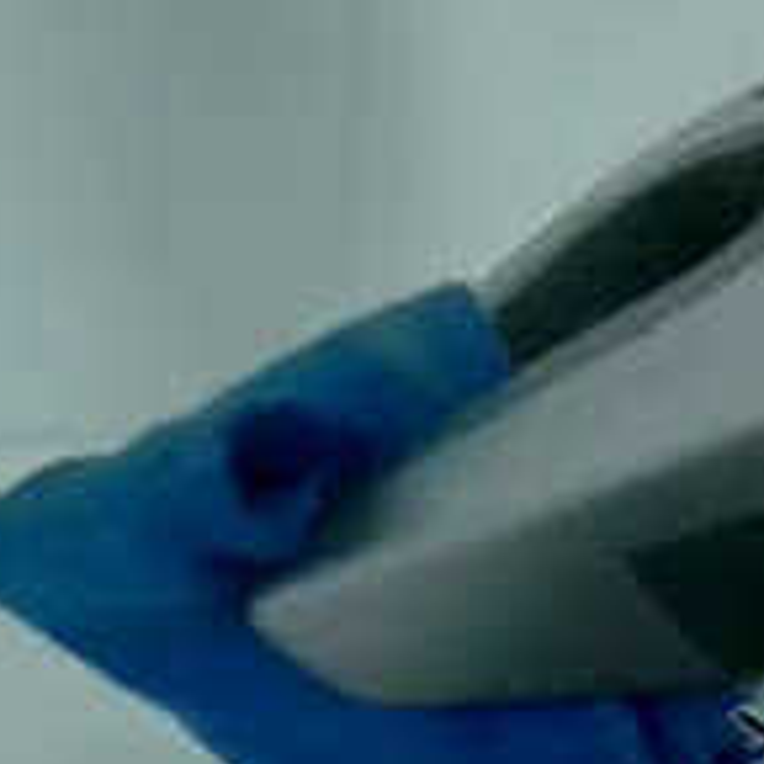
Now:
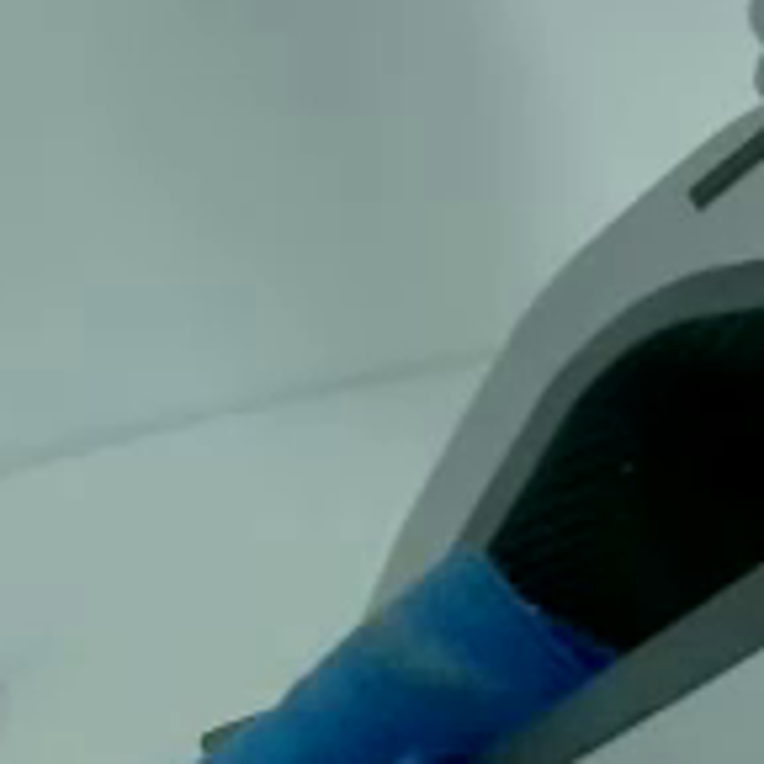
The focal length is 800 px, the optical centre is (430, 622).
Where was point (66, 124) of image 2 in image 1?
[53, 104]
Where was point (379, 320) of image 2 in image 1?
hidden
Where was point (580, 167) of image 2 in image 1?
hidden
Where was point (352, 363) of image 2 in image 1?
hidden
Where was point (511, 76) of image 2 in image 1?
[502, 157]
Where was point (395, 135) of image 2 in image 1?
[380, 190]
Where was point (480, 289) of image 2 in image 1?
hidden
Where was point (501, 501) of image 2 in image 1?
moved
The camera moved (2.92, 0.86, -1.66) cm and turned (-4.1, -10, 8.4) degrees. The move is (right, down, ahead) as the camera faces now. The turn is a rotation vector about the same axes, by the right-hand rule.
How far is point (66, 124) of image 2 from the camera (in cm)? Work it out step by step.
Match in image 1: (53, 104)
Lens distortion: too large to triangulate
Depth ≈ 37.7 cm
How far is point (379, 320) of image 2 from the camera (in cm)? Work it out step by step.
Match in image 1: hidden, so can't triangulate
Depth ≈ 52.5 cm
